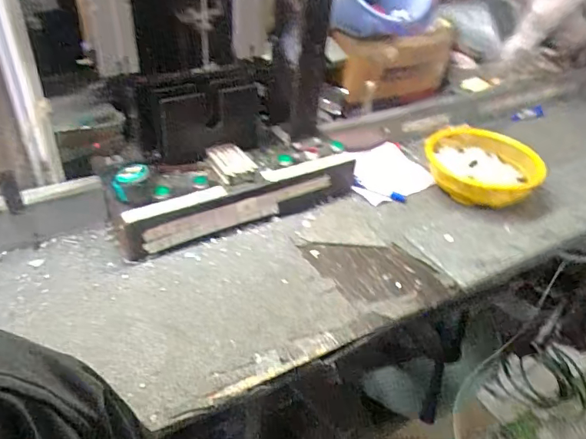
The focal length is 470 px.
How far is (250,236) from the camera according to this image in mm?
867

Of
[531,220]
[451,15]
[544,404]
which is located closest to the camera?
[531,220]

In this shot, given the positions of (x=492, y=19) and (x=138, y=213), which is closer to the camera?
(x=138, y=213)

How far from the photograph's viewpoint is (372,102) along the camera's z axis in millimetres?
1206

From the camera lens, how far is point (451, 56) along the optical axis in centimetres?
130.7

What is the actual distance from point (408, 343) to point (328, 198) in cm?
41.9

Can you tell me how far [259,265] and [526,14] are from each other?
1.050 meters

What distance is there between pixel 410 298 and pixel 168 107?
538 mm

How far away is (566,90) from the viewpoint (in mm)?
1596

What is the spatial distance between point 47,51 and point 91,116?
128 millimetres

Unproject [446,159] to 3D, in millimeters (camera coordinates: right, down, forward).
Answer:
(356, -140, 1091)

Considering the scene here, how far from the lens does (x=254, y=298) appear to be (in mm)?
751

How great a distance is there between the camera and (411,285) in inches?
31.38

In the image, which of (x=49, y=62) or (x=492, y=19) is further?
(x=492, y=19)

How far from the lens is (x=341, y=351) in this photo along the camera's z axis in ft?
2.265

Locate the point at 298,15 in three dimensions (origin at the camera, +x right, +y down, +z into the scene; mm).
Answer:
(10, -391, 903)

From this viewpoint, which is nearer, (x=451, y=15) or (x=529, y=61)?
(x=451, y=15)

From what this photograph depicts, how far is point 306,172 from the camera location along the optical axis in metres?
0.916

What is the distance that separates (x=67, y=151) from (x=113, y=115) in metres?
0.118

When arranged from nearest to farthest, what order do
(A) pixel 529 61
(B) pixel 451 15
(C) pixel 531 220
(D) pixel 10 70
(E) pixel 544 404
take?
(D) pixel 10 70 < (C) pixel 531 220 < (B) pixel 451 15 < (A) pixel 529 61 < (E) pixel 544 404

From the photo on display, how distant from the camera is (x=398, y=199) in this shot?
3.361 ft

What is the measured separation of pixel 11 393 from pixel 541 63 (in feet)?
5.109

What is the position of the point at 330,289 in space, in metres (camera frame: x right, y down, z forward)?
(0.062, 0.116, 0.779)
